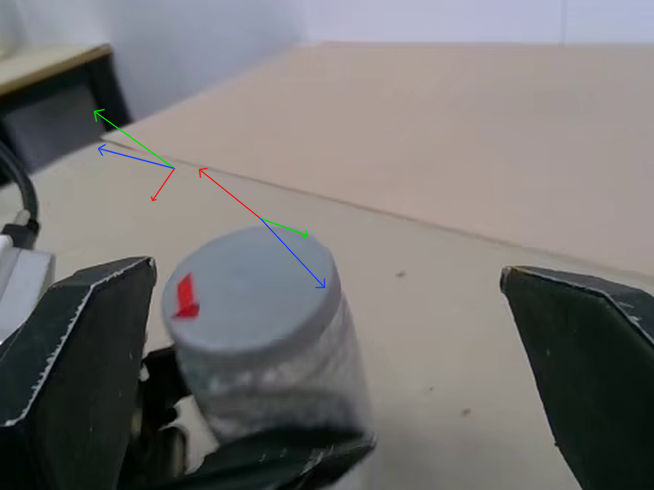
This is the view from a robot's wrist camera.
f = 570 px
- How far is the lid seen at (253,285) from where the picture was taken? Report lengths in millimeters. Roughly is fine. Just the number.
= 176
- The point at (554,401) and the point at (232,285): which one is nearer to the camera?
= point at (554,401)
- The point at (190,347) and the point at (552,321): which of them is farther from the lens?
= point at (190,347)
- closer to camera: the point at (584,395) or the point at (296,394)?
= point at (584,395)
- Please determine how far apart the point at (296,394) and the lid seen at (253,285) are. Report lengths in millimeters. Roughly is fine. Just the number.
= 35
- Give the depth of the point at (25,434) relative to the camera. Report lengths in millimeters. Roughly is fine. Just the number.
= 56
